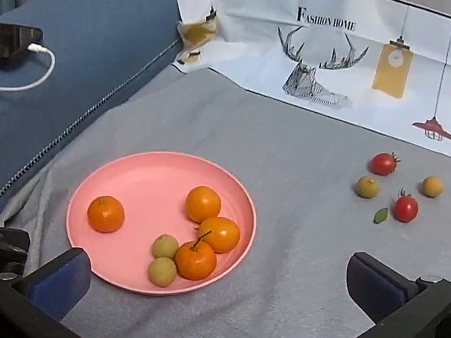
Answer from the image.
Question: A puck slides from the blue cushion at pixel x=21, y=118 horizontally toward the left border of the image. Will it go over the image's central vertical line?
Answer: No.

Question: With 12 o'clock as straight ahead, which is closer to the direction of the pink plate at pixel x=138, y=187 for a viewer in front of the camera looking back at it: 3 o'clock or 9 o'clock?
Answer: 3 o'clock.

